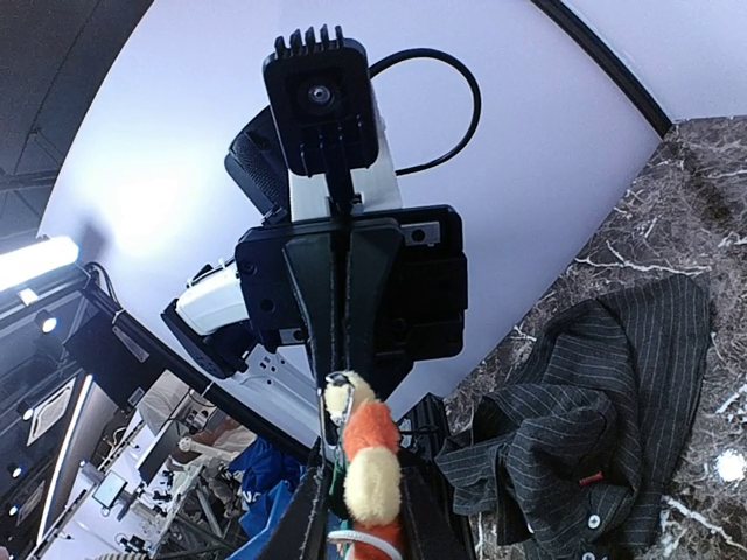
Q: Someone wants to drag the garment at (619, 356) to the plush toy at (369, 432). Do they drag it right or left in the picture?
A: left
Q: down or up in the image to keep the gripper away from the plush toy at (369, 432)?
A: down
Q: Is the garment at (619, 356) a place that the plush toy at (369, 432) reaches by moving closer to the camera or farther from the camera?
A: farther
